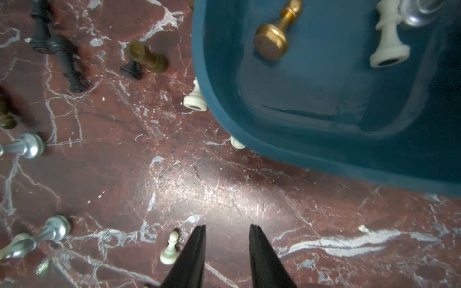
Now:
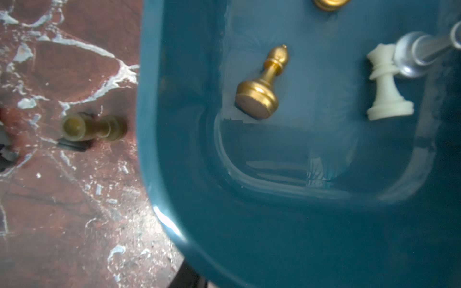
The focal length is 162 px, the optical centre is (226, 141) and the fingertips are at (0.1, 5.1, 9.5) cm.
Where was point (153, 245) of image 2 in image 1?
[183, 158]
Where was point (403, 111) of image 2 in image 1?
[400, 53]
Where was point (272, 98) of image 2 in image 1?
[284, 41]
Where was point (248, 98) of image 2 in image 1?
[264, 38]
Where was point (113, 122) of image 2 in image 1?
[159, 56]
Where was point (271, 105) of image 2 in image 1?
[282, 47]
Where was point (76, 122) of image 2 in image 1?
[137, 47]
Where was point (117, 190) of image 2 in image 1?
[158, 114]
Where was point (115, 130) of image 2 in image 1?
[160, 63]
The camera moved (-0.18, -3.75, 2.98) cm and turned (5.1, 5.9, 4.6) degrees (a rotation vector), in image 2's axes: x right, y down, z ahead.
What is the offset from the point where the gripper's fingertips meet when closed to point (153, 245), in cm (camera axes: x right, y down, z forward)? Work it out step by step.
Same point in image 1: (183, 158)
Lens distortion: small
Corrected for the turn = (183, 158) rotated by (-5.1, -5.9, -4.6) degrees = (166, 178)
Parallax in y = 178 - 245 = -67 px
Pixels from centre = 178 - 141 = 37 px
Depth = (focal length * move down - pixels from centre * move ahead) / parallax = (162 * (-3.75) - 37 * 2.98) / (-67) = (-607.5 - 110.26) / (-67) = -717.76 / (-67) = 10.7 cm
Right of the camera ~ -4.8 cm
Down from the camera ~ 6.4 cm
Offset = (right, down, depth) - fingertips = (-4.8, 6.4, 10.7) - (0.1, 5.1, 9.5) = (-4.9, 1.3, 1.2) cm
Between the fingers? maybe
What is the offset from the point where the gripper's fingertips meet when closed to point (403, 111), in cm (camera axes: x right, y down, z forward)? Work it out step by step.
Same point in image 1: (400, 53)
Lens distortion: small
Corrected for the turn = (400, 53) rotated by (-5.1, -5.9, -4.6) degrees = (356, 67)
Parallax in x = 356 - 403 = -47 px
Pixels from centre = 356 - 226 = 130 px
Depth = (focal length * move right - pixels from centre * move ahead) / parallax = (162 * (-0.18) - 130 * 2.98) / (-47) = (-29.16 - 387.4) / (-47) = -416.56 / (-47) = 8.9 cm
Right of the camera = (x - centre x) * depth / focal length = (403 - 226) * 8.9 / 162 = 9.7 cm
Down from the camera = (y - centre y) * depth / focal length = (111 - 141) * 8.9 / 162 = -1.6 cm
Offset = (right, down, depth) - fingertips = (9.7, -1.6, 8.9) - (0.1, 5.1, 9.5) = (9.6, -6.7, -0.6) cm
Between the fingers? no
